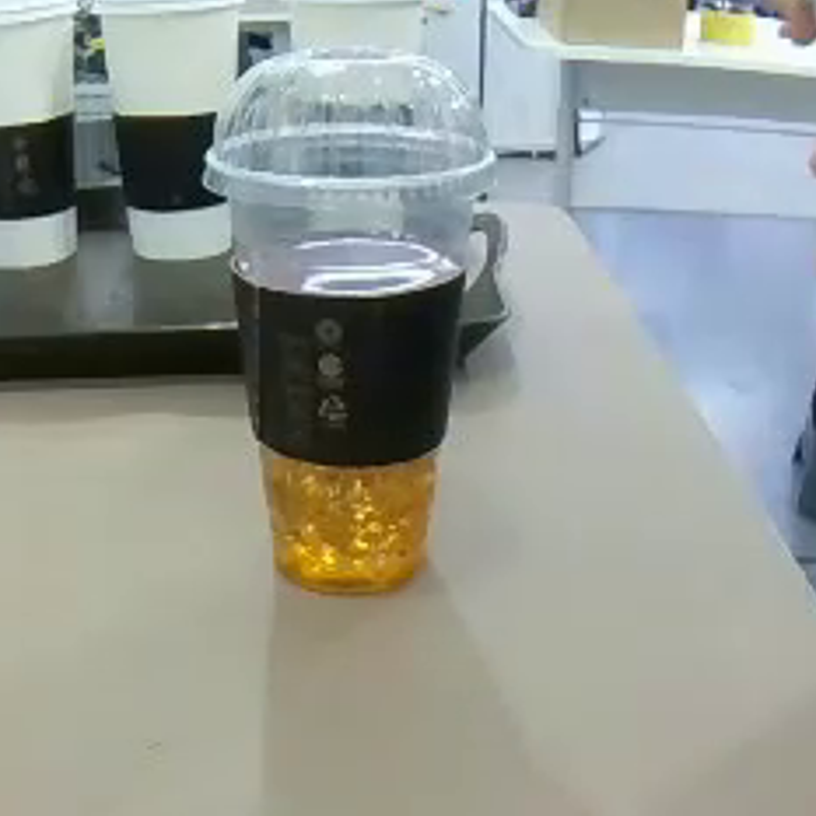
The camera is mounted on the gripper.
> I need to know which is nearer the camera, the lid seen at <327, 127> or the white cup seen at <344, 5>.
lid
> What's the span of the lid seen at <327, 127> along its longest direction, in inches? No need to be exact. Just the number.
3
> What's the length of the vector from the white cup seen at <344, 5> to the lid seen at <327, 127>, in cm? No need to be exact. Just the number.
28
